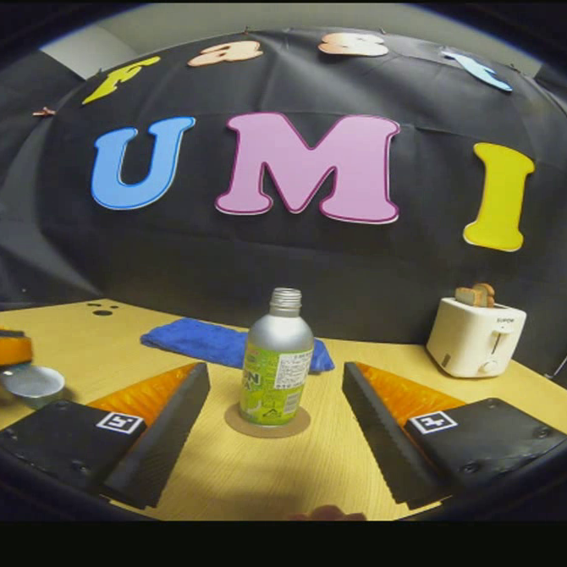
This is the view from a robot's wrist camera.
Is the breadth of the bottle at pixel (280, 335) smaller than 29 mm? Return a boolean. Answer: False
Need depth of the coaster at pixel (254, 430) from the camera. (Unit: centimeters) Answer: Its depth is about 24.2 cm.
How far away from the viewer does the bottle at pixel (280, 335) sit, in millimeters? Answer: Roughly 235 mm.
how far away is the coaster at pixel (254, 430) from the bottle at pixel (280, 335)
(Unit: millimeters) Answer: I'd say 134 mm.
